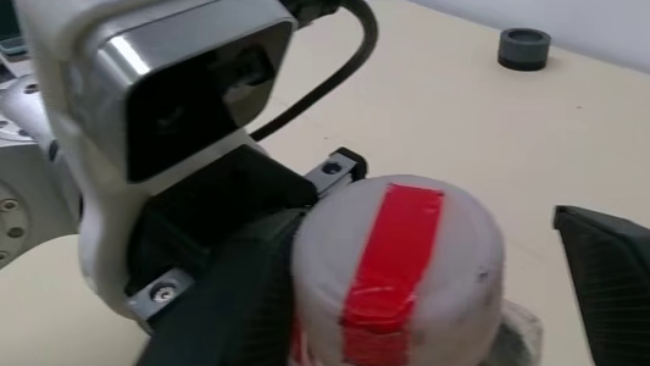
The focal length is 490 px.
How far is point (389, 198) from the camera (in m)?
0.098
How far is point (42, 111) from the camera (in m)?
0.169
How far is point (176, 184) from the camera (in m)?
0.140
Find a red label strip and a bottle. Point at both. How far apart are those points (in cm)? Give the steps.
Red label strip: pixel (394, 262), depth ≈ 8.6 cm
Bottle: pixel (412, 349), depth ≈ 8.1 cm
Gap across the image ≈ 1.4 cm
Depth gap = 8.6 - 8.1 = 0.5 cm
Distance = sqrt(gap across the image^2 + depth gap^2) = sqrt(1.4^2 + 0.5^2) = 1.5 cm
